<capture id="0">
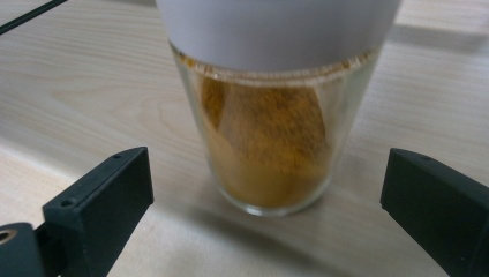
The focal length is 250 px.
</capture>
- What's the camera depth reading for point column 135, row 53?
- 25.3 cm
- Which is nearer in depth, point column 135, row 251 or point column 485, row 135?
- point column 135, row 251
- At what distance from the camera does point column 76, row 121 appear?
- 19.4 cm
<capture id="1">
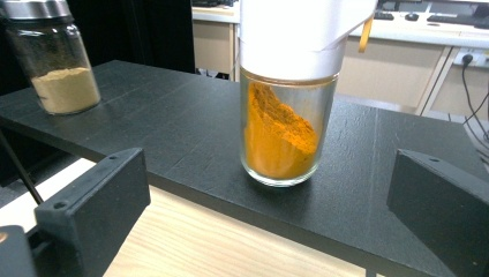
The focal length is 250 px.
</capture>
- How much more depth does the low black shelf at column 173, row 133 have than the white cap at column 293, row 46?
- 10.5 cm
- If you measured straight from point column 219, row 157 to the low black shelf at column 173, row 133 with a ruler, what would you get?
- 5.9 cm
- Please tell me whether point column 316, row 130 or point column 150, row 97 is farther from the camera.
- point column 150, row 97
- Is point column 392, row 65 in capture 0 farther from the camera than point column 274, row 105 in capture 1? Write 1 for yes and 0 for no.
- 1
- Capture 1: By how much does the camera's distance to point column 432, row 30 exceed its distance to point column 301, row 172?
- 110.0 cm
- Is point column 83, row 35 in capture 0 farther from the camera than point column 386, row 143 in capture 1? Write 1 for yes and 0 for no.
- 1
